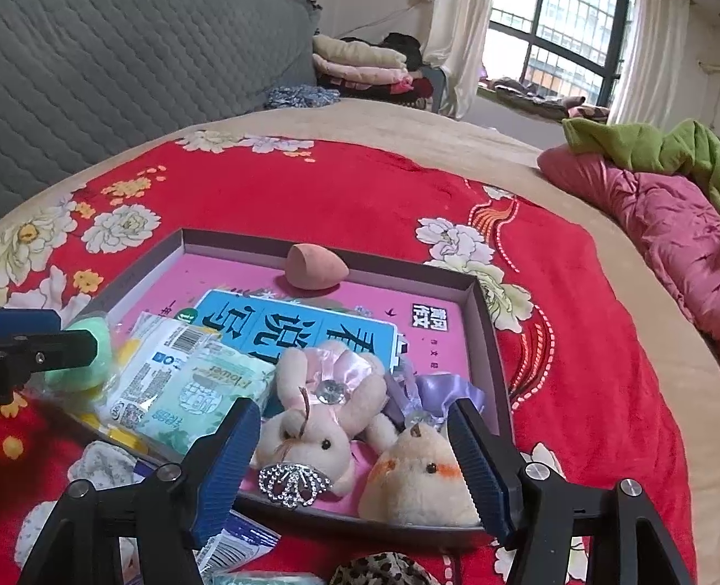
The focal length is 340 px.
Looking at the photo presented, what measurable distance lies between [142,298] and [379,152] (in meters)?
0.48

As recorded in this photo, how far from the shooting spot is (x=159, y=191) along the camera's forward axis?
0.41m

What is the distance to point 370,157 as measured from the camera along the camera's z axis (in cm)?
58.2

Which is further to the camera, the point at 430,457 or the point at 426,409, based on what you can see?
the point at 426,409

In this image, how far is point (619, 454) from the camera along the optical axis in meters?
0.19

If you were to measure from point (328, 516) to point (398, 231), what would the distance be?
0.34 metres

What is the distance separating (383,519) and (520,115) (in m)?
2.94

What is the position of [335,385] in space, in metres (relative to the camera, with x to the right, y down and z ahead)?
(-0.013, 0.051, 0.184)

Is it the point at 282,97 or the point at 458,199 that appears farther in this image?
the point at 282,97

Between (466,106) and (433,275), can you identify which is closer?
(433,275)

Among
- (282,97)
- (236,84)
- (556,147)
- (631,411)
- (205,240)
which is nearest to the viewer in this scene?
(631,411)

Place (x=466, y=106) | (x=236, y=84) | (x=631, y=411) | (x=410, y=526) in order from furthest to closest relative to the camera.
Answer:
(x=466, y=106), (x=236, y=84), (x=631, y=411), (x=410, y=526)

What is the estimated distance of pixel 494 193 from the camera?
56.2cm

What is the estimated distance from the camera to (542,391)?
0.24 m

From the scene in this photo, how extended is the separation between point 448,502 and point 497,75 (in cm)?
346.1

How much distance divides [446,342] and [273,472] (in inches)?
6.83

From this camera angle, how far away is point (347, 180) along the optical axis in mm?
502

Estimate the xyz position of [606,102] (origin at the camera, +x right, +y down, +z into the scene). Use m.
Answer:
(2.443, -1.947, 2.339)

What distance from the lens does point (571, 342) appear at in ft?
0.94

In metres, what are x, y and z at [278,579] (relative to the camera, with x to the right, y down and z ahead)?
(-0.036, 0.126, 0.108)

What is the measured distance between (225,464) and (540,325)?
306 mm

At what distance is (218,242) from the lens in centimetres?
31.7

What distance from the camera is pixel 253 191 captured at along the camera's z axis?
443 millimetres
